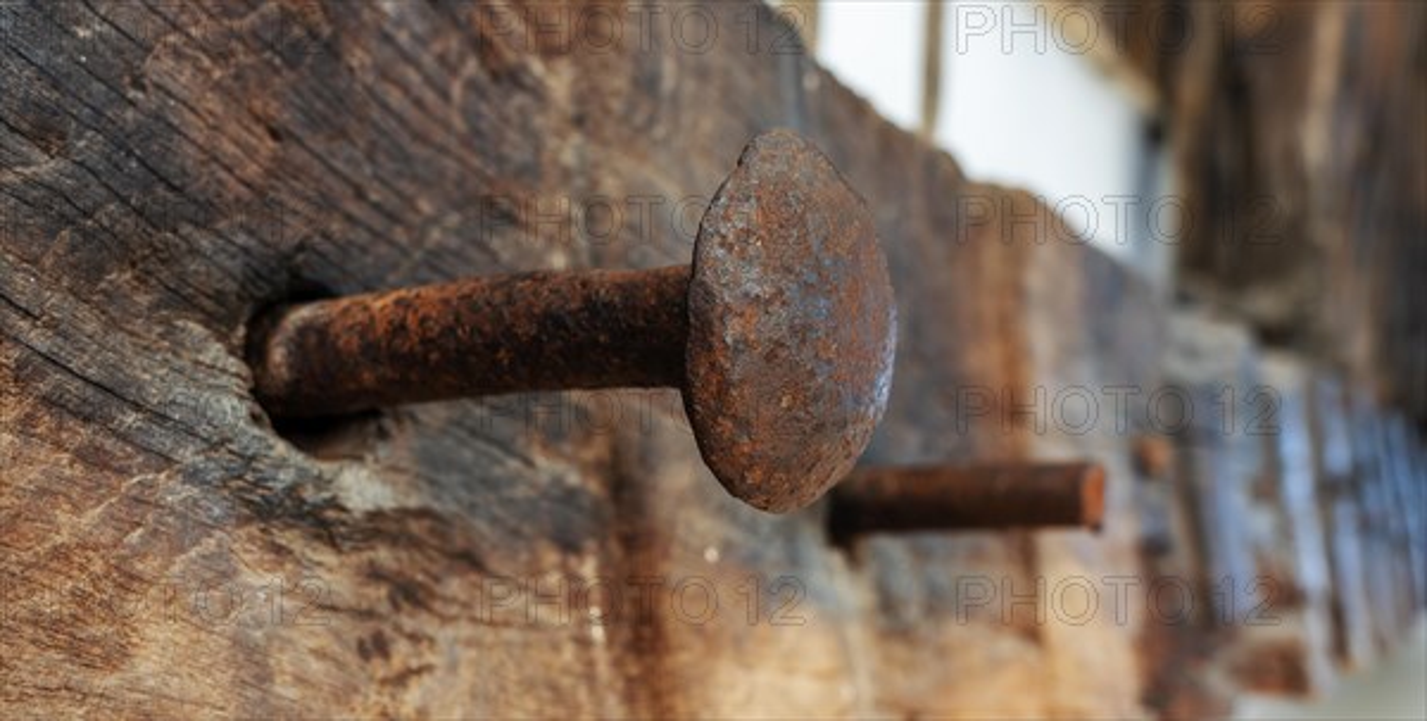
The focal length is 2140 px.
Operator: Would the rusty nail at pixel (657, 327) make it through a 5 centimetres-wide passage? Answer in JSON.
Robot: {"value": true}
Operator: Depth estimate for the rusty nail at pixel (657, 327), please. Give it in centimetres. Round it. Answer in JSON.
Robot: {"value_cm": 19}
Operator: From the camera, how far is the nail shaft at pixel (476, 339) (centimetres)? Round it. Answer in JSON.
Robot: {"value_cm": 20}
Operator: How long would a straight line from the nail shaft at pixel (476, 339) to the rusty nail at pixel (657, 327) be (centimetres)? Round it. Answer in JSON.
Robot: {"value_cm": 2}
